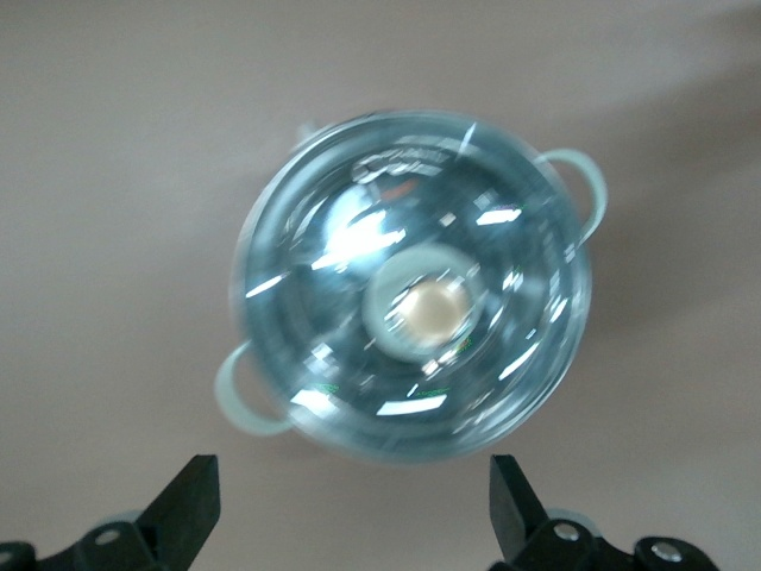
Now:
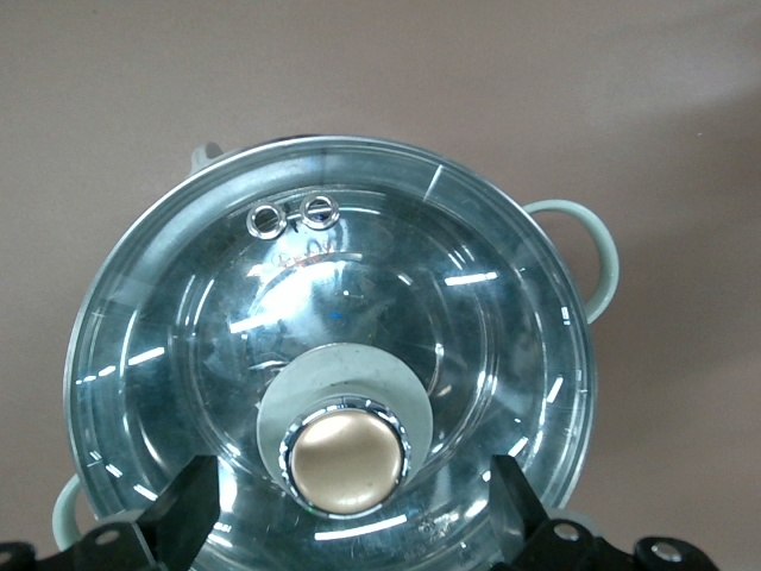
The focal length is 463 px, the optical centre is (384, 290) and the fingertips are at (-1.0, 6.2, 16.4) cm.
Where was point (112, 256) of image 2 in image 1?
[262, 200]
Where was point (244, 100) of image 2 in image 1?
[316, 86]
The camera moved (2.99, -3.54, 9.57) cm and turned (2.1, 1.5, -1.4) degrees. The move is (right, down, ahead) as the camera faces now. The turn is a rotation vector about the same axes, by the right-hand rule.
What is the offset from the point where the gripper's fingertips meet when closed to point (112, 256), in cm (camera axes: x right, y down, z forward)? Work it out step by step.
Same point in image 1: (262, 200)
Lens distortion: small
With the camera's turn undone = (262, 200) rotated by (-2.1, -1.5, 1.4) degrees = (252, 214)
Disparity in x = 252 − 112 = 140 px
Pixels from centre = 252 − 384 = -132 px
Depth = (focal length × move right − pixels from centre × move ahead) ÷ disparity = (463 × 2.99 − (-132) × 9.57) ÷ 140 = (1384.37 − (-1263.24)) ÷ 140 = 2647.61 ÷ 140 = 18.9 cm
Right of the camera = (x − centre x) × depth ÷ focal length = (112 − 384) × 18.9 ÷ 463 = -11.1 cm
Down from the camera = (y − centre y) × depth ÷ focal length = (256 − 290) × 18.9 ÷ 463 = -1.4 cm
From the fingertips = (right, down, depth) − fingertips = (-11.1, -1.4, 18.9) − (-1.0, 6.2, 16.4) = (-10.1, -7.6, 2.5) cm
If I closed now, would that point be between the fingertips? no
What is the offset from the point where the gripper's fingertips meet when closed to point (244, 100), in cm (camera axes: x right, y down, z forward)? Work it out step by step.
Same point in image 1: (316, 86)
Lens distortion: small
With the camera's turn undone = (316, 86) rotated by (-2.1, -1.5, 1.4) degrees = (309, 103)
Disparity in x = 309 − 244 = 65 px
Pixels from centre = 309 − 384 = -75 px
Depth = (focal length × move right − pixels from centre × move ahead) ÷ disparity = (463 × 2.99 − (-75) × 9.57) ÷ 65 = (1384.37 − (-717.75)) ÷ 65 = 2102.12 ÷ 65 = 32.3 cm
Right of the camera ≈ -9.9 cm
Down from the camera ≈ -13.4 cm
From the fingertips = (right, down, depth) − fingertips = (-9.9, -13.4, 32.3) − (-1.0, 6.2, 16.4) = (-8.9, -19.6, 15.9) cm
If I closed now, would that point be between the fingertips? no
